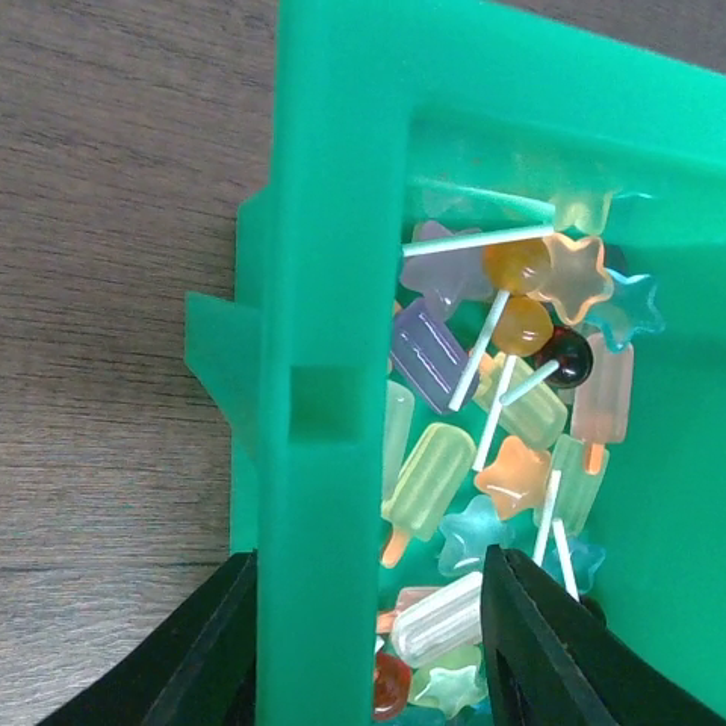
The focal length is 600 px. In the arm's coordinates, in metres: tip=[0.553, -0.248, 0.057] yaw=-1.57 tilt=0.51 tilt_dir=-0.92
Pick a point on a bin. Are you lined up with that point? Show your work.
Bin: at (381, 136)
Going straight down, the gripper lands at: (301, 498)
Offset right in the image ≈ -0.012 m (as if seen from straight overhead; perspective puts the point's pixel right of the landing spot)
Offset up in the image ≈ 0.061 m
Image right, in the arm's axes = (cos(yaw), sin(yaw)) = (cos(-1.57), sin(-1.57)) = (0.001, -1.000)
Image up, in the arm's axes = (-sin(yaw), cos(yaw)) = (1.000, 0.001)
Move = offset right · image right + offset up · image up = -0.012 · (0.001, -1.000) + 0.061 · (1.000, 0.001) = (0.061, 0.012) m
Goal = tip + move = (0.553, -0.248) + (0.061, 0.012) = (0.614, -0.236) m
Length of the move = √(0.061² + 0.012²) = 0.062 m
Lined up (within 0.02 m)? 0.062 ≥ 0.02, so no
